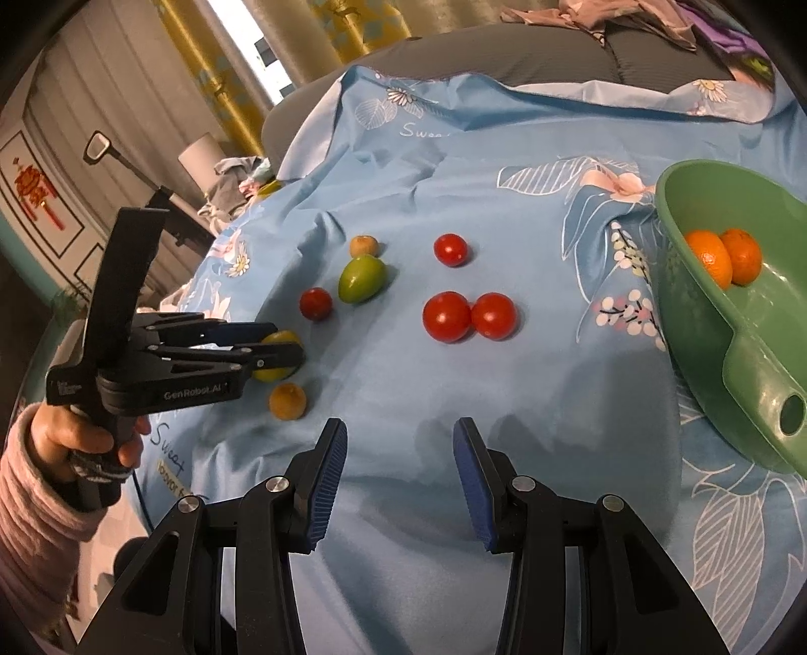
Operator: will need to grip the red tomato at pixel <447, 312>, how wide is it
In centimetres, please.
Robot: 3.0 centimetres
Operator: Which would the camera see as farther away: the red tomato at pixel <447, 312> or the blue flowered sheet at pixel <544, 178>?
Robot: the blue flowered sheet
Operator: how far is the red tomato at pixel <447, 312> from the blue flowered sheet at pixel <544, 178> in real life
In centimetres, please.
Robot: 17.2 centimetres
